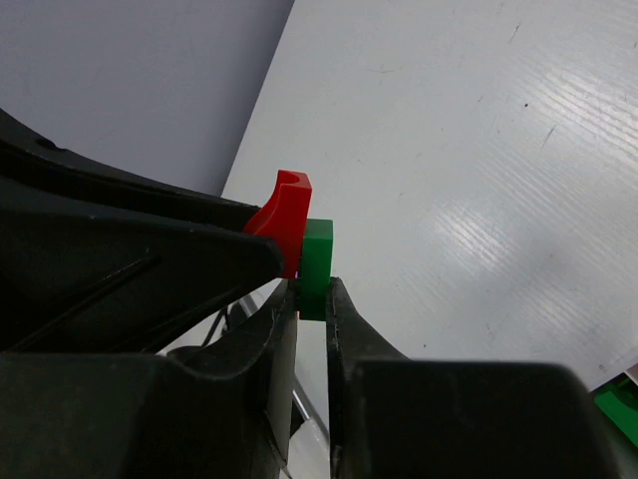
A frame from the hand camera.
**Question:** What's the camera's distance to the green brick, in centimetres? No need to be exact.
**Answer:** about 13 cm

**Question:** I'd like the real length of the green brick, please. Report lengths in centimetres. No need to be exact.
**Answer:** about 3 cm

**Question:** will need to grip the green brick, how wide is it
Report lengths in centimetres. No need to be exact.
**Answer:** about 1 cm

